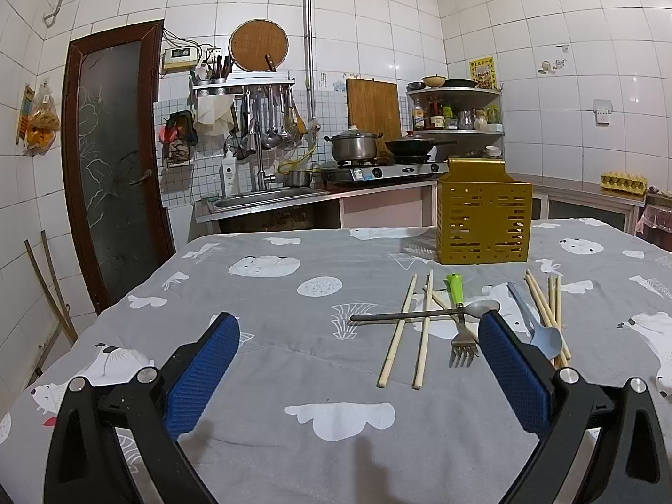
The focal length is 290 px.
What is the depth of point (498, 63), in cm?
179.8
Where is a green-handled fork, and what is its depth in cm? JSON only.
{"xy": [460, 324], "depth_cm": 28.4}
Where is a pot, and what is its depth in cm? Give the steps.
Pixel: (354, 145)
Endpoints: (332, 151), (377, 143)
Span in the image = √((377 - 332)² + (151 - 143)²) = 46 px
Real span ≈ 24.9 cm
Distance from the camera = focal length · real span / span in the image = 290 · 24.9 / 46 = 157.0 cm
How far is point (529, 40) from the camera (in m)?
1.499
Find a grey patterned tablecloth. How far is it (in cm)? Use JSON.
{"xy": [272, 357], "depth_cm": 25.0}
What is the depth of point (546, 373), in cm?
6.3
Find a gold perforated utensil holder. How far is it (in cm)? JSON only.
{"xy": [483, 216], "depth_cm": 41.8}
